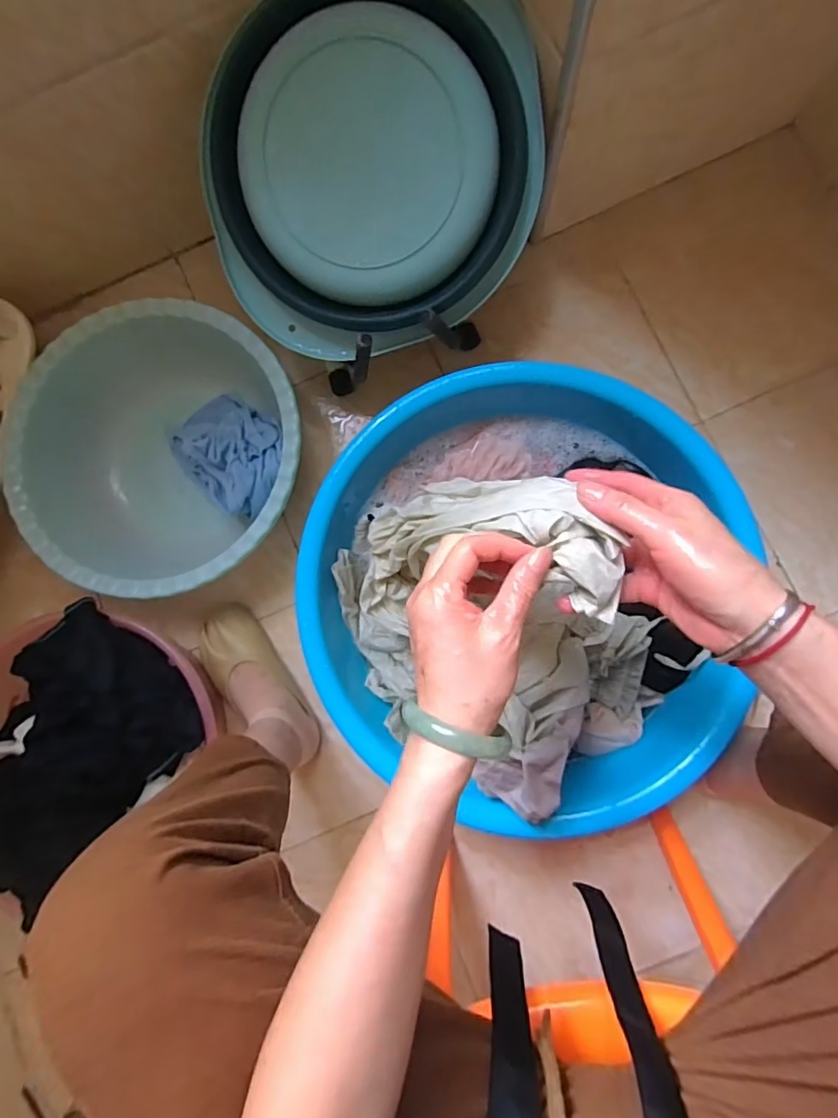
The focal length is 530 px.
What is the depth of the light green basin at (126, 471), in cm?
73.0
